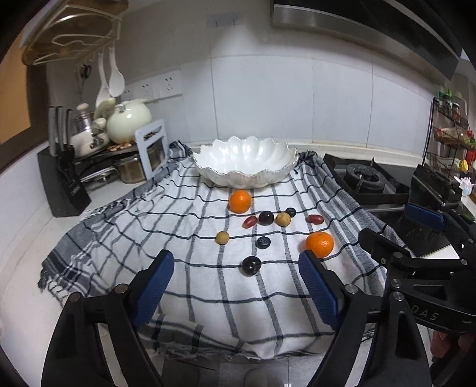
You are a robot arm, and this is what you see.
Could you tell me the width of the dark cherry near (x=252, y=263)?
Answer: about 2.8 centimetres
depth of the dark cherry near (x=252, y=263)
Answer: about 24.3 centimetres
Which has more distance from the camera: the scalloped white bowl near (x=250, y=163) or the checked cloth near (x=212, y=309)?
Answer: the scalloped white bowl
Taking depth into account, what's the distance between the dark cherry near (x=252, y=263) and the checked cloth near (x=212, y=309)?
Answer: about 8.4 centimetres
